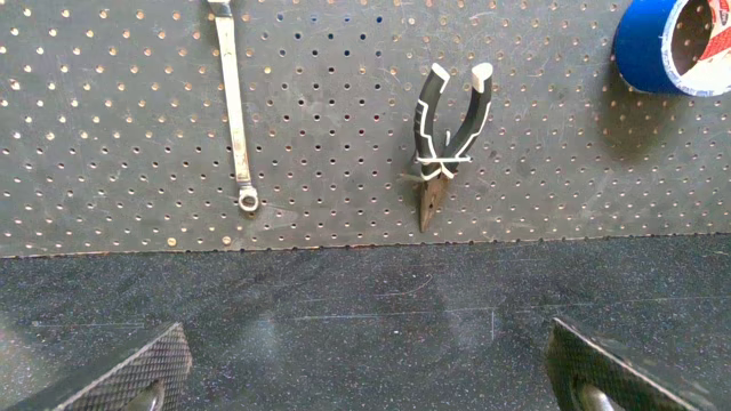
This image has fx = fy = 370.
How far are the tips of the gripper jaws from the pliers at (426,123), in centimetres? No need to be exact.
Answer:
about 22 cm
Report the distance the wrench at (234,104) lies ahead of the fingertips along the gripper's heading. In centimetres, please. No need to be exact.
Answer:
about 23 cm
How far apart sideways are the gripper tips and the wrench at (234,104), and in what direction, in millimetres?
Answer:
117 mm to the left
